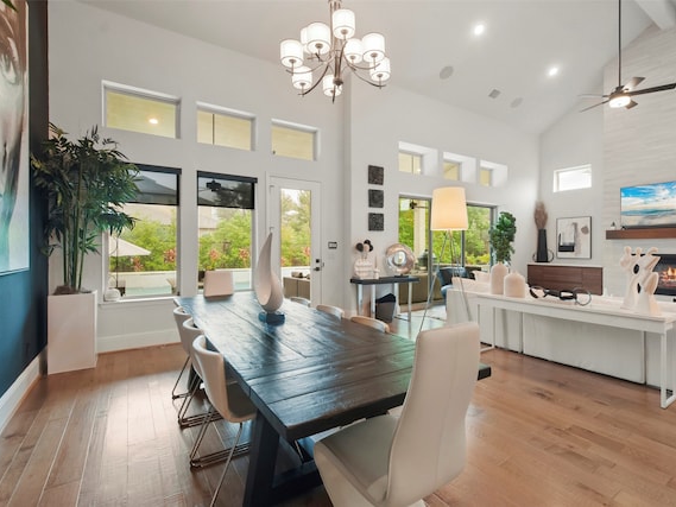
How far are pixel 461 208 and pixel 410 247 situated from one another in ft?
8.19

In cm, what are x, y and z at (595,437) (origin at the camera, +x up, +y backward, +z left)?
(-117, -220, -164)

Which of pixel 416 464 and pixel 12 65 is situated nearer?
pixel 416 464

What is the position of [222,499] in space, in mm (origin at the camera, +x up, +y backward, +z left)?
(-1171, -1727, 545)

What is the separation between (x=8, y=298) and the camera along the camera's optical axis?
2687mm

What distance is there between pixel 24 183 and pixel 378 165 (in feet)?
14.5

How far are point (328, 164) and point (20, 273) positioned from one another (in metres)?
3.91

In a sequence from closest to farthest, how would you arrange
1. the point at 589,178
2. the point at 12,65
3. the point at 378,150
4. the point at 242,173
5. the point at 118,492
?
1. the point at 118,492
2. the point at 12,65
3. the point at 242,173
4. the point at 378,150
5. the point at 589,178

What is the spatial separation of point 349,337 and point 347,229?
3809mm

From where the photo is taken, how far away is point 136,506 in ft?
5.58

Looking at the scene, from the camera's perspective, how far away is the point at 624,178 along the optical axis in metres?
6.38

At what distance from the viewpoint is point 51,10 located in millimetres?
3895

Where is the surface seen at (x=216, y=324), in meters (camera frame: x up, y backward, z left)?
(-0.46, -2.34, 0.78)

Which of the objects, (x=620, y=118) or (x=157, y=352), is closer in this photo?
(x=157, y=352)

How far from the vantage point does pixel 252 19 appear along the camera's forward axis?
444cm

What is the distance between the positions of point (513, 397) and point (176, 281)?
399 cm

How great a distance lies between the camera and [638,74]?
616 centimetres

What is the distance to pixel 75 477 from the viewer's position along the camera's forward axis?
192 cm

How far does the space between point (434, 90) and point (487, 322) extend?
169 inches

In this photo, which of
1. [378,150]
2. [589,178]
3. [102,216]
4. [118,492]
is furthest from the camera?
[589,178]

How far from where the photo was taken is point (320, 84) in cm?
565

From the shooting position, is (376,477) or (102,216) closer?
(376,477)

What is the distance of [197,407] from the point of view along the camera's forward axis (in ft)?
9.01
